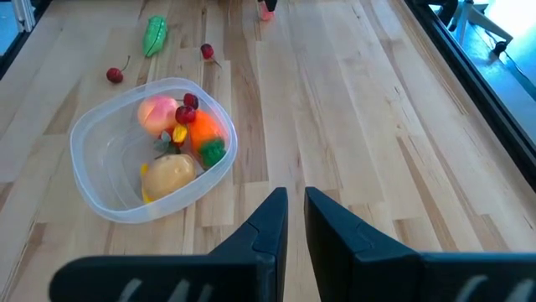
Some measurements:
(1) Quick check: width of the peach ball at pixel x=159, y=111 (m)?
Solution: about 0.044 m
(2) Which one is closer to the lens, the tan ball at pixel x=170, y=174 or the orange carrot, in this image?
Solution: the tan ball
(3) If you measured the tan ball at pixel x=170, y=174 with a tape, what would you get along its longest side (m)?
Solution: about 0.058 m
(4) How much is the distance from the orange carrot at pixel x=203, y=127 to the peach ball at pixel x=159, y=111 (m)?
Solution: about 0.059 m
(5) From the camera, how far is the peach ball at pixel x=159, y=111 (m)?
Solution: about 0.332 m
